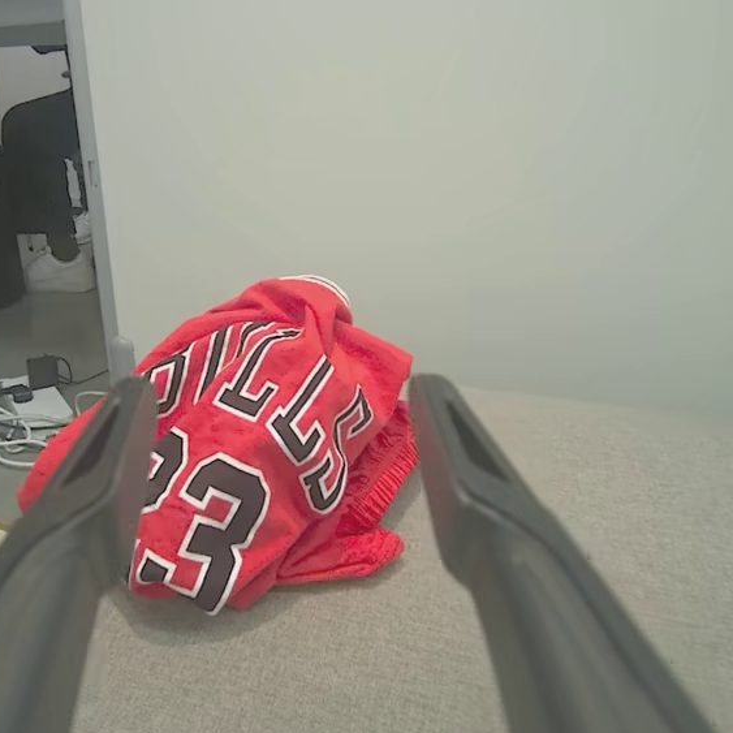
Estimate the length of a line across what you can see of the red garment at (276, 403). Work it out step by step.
Actual size: about 14.8 cm
Edges: (270, 586), (281, 279)
Size in pixels = sqrt((281 - 270)^2 + (586 - 279)^2) = 307 px
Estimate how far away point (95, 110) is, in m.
0.88
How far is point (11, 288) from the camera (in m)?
1.98
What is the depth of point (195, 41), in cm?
79.7
